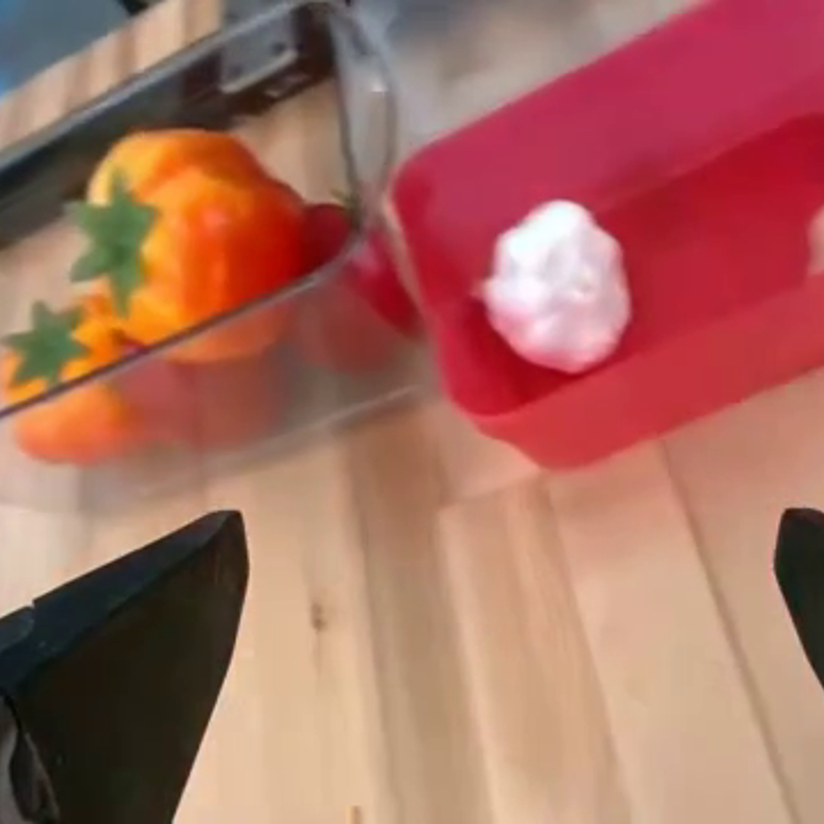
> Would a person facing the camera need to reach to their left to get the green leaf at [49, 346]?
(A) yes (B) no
B
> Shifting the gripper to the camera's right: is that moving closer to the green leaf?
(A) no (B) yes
A
